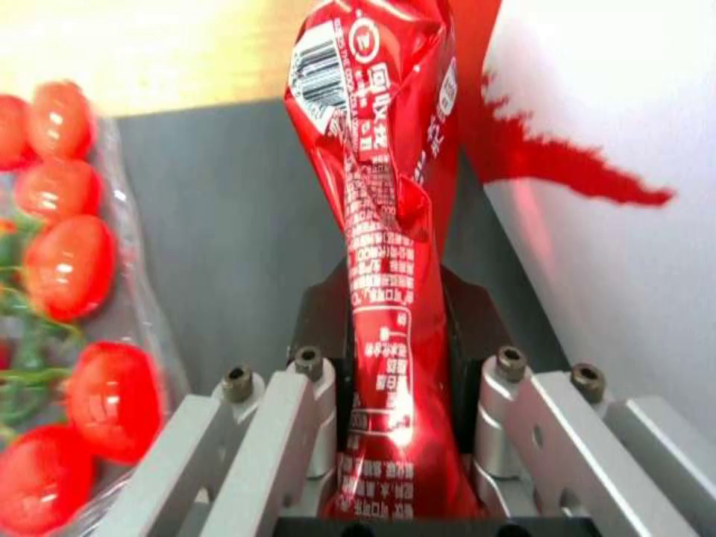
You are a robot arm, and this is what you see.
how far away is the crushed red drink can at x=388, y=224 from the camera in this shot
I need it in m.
Roughly 0.091 m.
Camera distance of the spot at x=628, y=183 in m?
Its depth is about 0.078 m.
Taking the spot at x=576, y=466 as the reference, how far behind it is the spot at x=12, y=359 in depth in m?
0.074 m.
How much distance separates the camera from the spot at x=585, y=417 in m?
The spot at x=585, y=417 sits about 0.065 m away.
